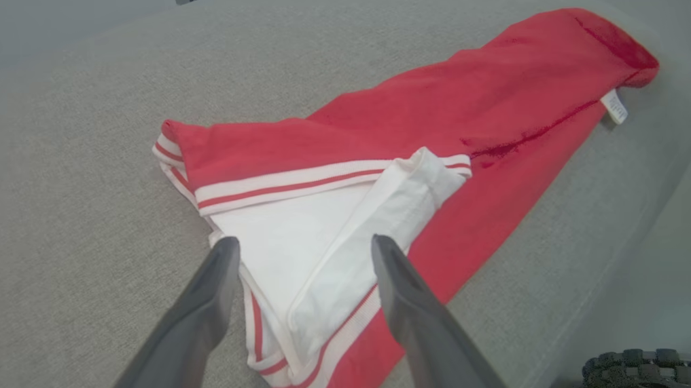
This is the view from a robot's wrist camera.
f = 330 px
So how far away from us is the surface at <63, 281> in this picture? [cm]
The depth is 16.3 centimeters.

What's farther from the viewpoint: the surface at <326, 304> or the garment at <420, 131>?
The garment at <420, 131> sits farther back.

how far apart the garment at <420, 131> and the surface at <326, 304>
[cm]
It comes to 14.0 centimeters.

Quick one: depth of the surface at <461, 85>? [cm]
The depth is 26.5 centimeters.

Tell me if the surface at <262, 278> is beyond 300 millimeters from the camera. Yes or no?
no

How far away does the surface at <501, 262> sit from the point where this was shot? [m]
About 0.221 meters.

